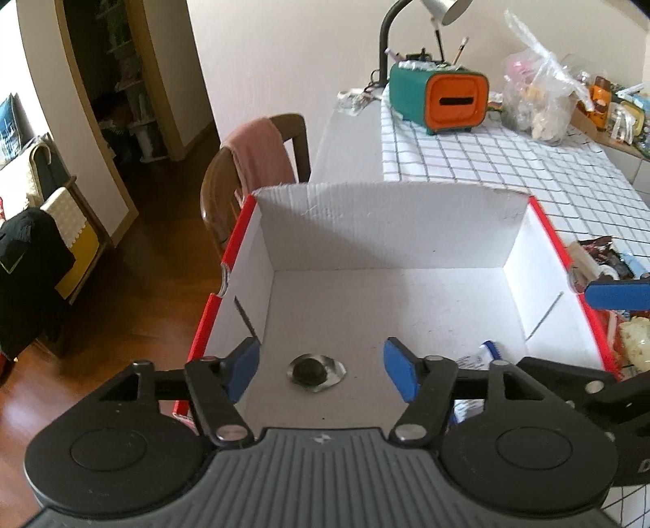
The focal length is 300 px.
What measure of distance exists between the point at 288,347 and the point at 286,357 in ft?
0.04

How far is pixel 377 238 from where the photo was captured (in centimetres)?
30.6

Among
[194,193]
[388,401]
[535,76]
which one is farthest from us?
[194,193]

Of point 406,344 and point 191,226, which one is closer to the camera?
point 406,344

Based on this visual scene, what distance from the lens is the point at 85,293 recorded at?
54.49 inches

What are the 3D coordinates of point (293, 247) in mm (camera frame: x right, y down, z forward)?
(-29, -24, 321)

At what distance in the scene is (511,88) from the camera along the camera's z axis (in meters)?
0.53

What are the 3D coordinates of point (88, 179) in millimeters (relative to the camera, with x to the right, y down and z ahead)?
(-1369, -536, 1343)

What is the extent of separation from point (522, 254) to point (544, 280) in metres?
0.05

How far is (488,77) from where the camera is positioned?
2.554 feet

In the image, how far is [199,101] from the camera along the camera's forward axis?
7.953ft

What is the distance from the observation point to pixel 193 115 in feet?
7.90

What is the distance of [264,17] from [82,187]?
1.37m

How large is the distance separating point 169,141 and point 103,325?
177.3 centimetres

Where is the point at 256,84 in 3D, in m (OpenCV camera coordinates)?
(-0.229, -0.651, 0.907)

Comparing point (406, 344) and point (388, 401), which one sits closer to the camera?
point (388, 401)

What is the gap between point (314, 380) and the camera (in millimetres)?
255

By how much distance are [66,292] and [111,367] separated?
452 mm

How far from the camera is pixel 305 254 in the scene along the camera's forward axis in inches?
12.87

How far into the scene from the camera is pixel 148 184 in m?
2.17

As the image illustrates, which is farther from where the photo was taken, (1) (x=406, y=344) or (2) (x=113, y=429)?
(1) (x=406, y=344)

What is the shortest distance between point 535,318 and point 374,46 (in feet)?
3.03

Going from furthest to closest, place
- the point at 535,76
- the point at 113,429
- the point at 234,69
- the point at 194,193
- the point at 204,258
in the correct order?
the point at 194,193 → the point at 204,258 → the point at 234,69 → the point at 535,76 → the point at 113,429
